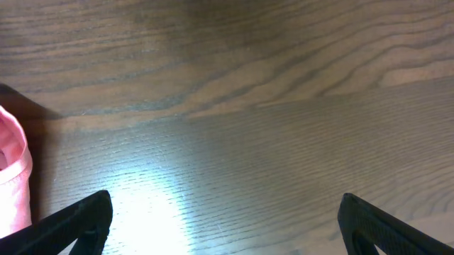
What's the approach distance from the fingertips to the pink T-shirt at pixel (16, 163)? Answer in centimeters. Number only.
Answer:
9.2
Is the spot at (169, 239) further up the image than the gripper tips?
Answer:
no
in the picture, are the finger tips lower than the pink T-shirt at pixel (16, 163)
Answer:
yes
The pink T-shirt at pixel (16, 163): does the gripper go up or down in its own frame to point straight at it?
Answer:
down
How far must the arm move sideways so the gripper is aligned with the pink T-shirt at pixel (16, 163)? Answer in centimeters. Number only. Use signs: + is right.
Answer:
-17.9
